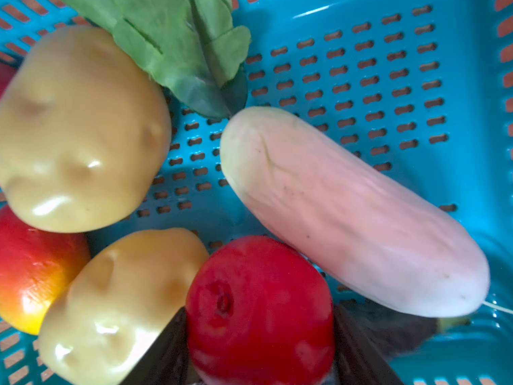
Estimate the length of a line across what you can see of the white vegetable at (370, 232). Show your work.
True span ≈ 12.5 cm
Endpoints: (222, 136), (481, 304)
Apparent span = sqrt((481 - 222)^2 + (304 - 136)^2) = 309 px
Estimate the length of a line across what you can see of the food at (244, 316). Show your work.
True span ≈ 4.6 cm
Endpoints: (187, 316), (332, 316)
Apparent span = 332 - 187 = 145 px
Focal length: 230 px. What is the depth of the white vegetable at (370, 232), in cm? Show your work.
Depth = focal length * true span / apparent span = 230 * 12.5 / 309 = 9.3 cm
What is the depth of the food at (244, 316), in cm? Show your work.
Depth = focal length * true span / apparent span = 230 * 4.6 / 145 = 7.3 cm
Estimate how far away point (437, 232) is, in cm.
9.0
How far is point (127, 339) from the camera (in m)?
0.104
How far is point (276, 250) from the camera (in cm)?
7.9
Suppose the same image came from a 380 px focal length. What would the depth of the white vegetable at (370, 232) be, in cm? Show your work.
Depth = focal length * true span / apparent span = 380 * 12.5 / 309 = 15.4 cm
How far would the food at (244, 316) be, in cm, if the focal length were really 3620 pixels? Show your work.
Depth = focal length * true span / apparent span = 3620 * 4.6 / 145 = 114.8 cm
